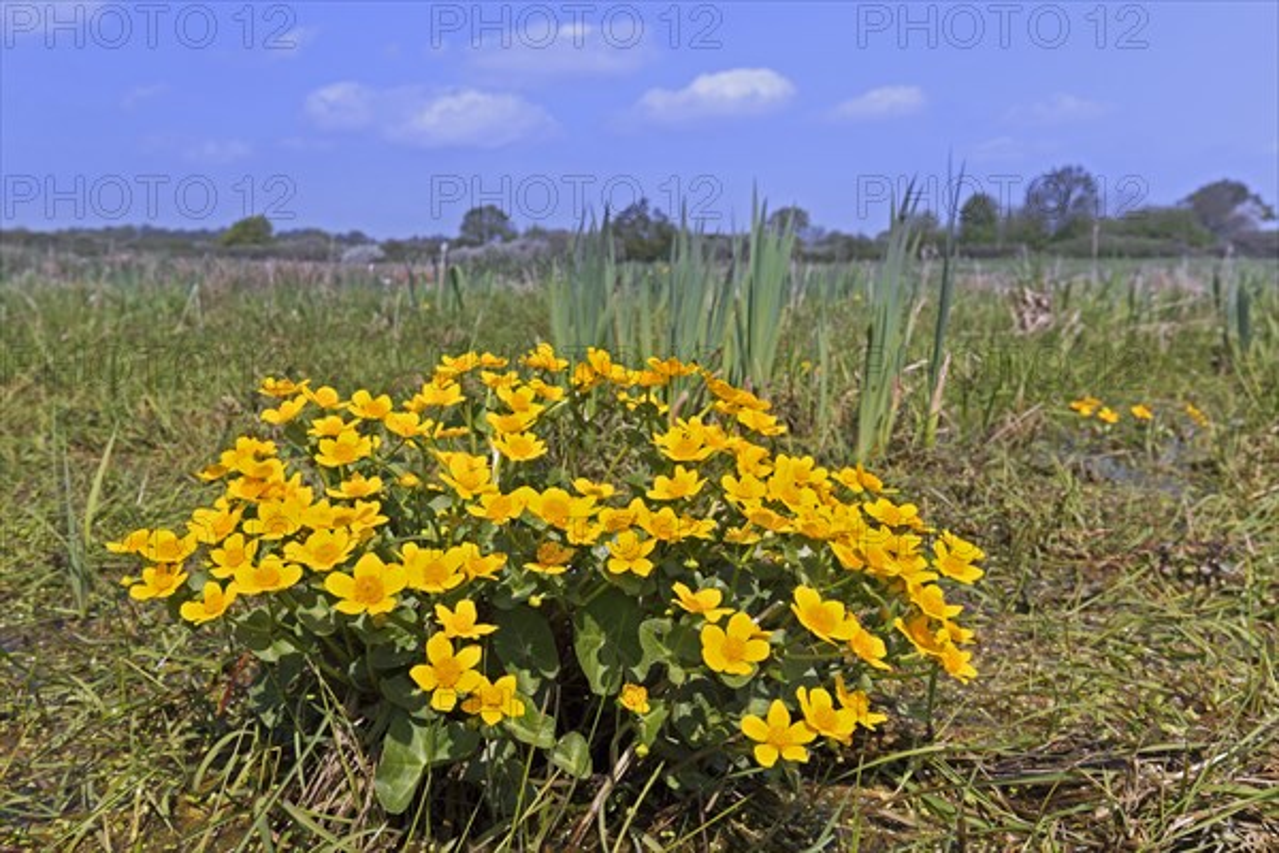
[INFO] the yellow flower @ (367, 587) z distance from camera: 69.0 centimetres
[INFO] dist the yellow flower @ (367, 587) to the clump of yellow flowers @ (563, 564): 10.8 centimetres
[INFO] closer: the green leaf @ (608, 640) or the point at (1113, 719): the green leaf @ (608, 640)
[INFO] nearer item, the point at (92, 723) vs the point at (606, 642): the point at (606, 642)
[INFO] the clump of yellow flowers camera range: 71.9 centimetres
